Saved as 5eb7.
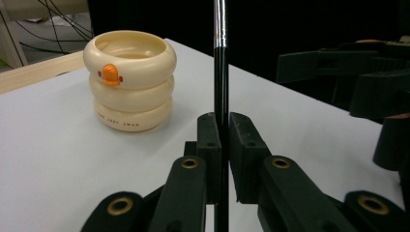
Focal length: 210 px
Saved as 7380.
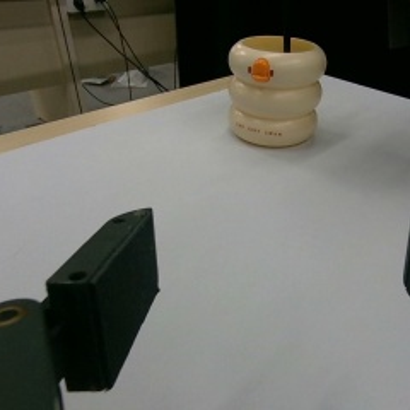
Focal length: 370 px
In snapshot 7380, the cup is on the right.
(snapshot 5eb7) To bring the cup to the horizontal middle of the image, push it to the right.
